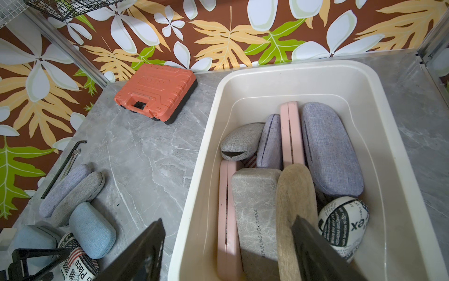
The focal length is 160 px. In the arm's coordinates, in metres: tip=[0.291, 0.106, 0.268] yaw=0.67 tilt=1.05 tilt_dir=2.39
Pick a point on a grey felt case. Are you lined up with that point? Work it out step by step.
Grey felt case: pixel (335, 172)
Where the gripper would land if lowered straight down: (252, 240)
Gap right in the picture ≈ 0.116 m
Gap up in the picture ≈ 0.069 m
Picture right, in the arm's axes = (cos(yaw), sin(yaw)) = (cos(0.67), sin(0.67)) = (0.784, 0.621)
Picture up, in the arm's axes = (-sin(yaw), cos(yaw)) = (-0.621, 0.784)
Move = gap right × picture right + gap up × picture up = 0.116 × (0.784, 0.621) + 0.069 × (-0.621, 0.784) = (0.048, 0.126) m
Goal = tip + move = (0.291, 0.106) + (0.048, 0.126) = (0.339, 0.232) m
Length of the move = √(0.048² + 0.126²) = 0.135 m
Lined up (within 0.02 m)? 0.135 ≥ 0.02, so no
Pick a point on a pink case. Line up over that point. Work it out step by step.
Pink case: pixel (290, 125)
Where the gripper would land if lowered straight down: (252, 240)
Gap right in the picture ≈ 0.081 m
Gap up in the picture ≈ 0.155 m
Picture right, in the arm's axes = (cos(yaw), sin(yaw)) = (cos(0.67), sin(0.67)) = (0.784, 0.621)
Picture up, in the arm's axes = (-sin(yaw), cos(yaw)) = (-0.621, 0.784)
Move = gap right × picture right + gap up × picture up = 0.081 × (0.784, 0.621) + 0.155 × (-0.621, 0.784) = (-0.033, 0.172) m
Goal = tip + move = (0.291, 0.106) + (-0.033, 0.172) = (0.258, 0.278) m
Length of the move = √((-0.033)² + 0.172²) = 0.175 m
Lined up before the move (within 0.02 m)? 0.175 ≥ 0.02, so no
